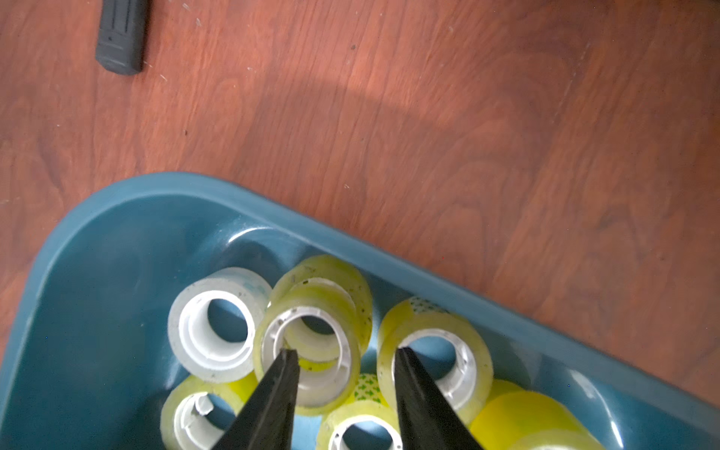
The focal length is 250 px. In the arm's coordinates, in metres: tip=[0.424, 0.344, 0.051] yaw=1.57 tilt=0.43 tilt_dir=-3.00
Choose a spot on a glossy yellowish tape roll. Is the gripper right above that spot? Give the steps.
Glossy yellowish tape roll: pixel (366, 407)
Where the gripper would land: (353, 366)
Offset right in the picture ≈ 0.005 m
Offset up in the picture ≈ -0.026 m
Picture right, in the arm's axes = (cos(yaw), sin(yaw)) = (cos(1.57), sin(1.57)) = (0.001, 1.000)
Picture up, in the arm's axes = (-sin(yaw), cos(yaw)) = (-1.000, 0.001)
Move = offset right × picture right + offset up × picture up = 0.005 × (0.001, 1.000) + (-0.026) × (-1.000, 0.001) = (0.026, 0.005) m
New position = tip + move = (0.424, 0.344) + (0.026, 0.005) = (0.450, 0.349) m
Distance to move = √(0.026² + 0.005²) = 0.026 m
Lined up (within 0.02 m)? 0.026 ≥ 0.02, so no
